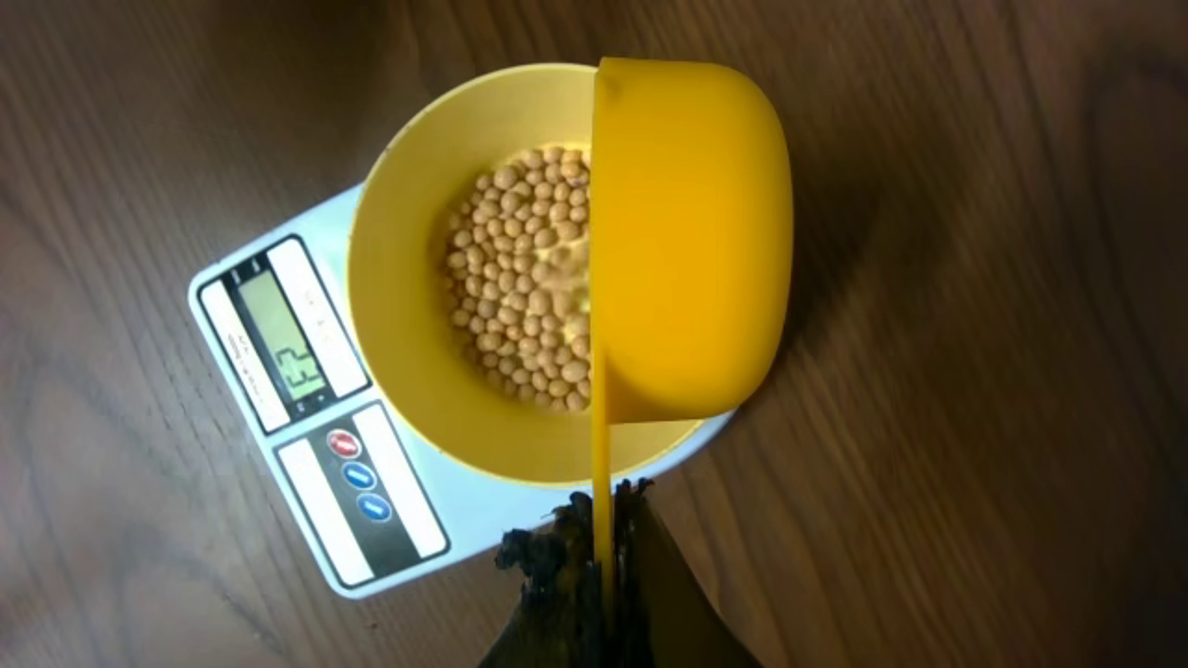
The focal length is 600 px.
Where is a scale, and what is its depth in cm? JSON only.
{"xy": [398, 511], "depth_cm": 24.3}
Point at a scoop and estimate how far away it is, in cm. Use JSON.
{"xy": [698, 251], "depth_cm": 9.3}
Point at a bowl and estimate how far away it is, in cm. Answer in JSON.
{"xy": [516, 110], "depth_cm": 18.0}
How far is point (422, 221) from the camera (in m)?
0.19
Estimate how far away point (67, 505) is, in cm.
27.3
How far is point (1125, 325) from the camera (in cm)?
24.2
